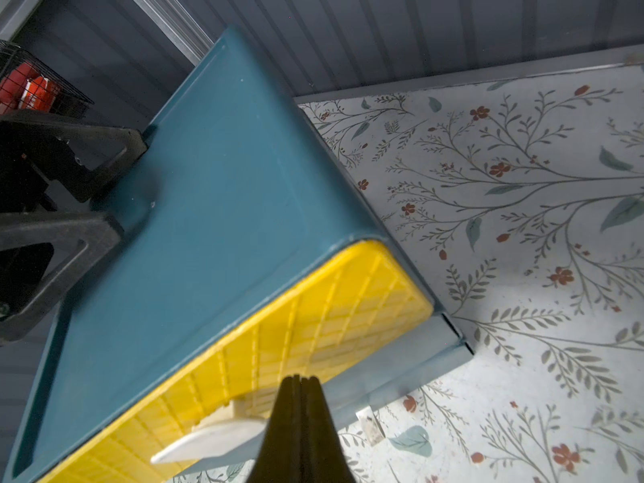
Depth to the spot at x=258, y=190, please. I need it in cm. Round it. Use a full sentence. The distance from the camera to the spot at x=258, y=190 comes out to 9 centimeters.
In terms of distance to the camera, which is greater: the spot at x=467, y=250 or the spot at x=216, y=265? Use a full sentence. Measured from the camera, the farther of the spot at x=467, y=250 and the spot at x=216, y=265 is the spot at x=467, y=250.
For this image, determine the depth of the spot at x=238, y=23. I need it in cm. Round it. Use a full sentence. The spot at x=238, y=23 lies at roughly 48 centimeters from the camera.
